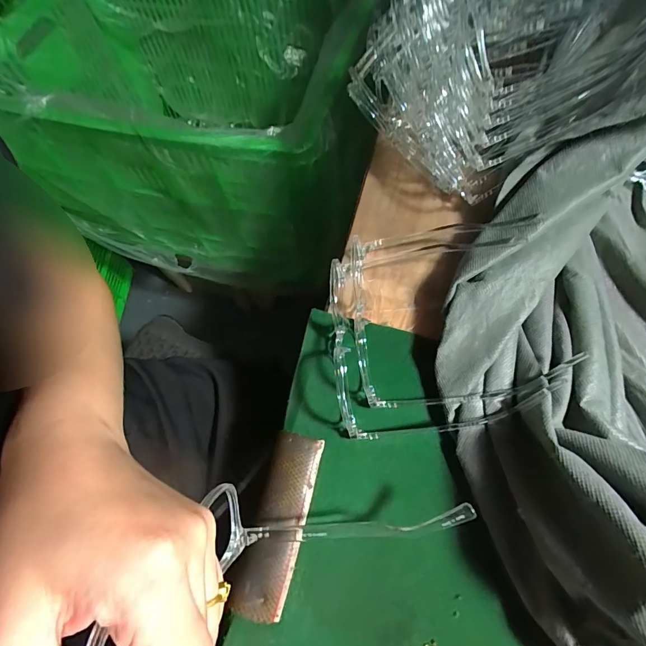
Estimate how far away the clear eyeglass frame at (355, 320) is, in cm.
29.7
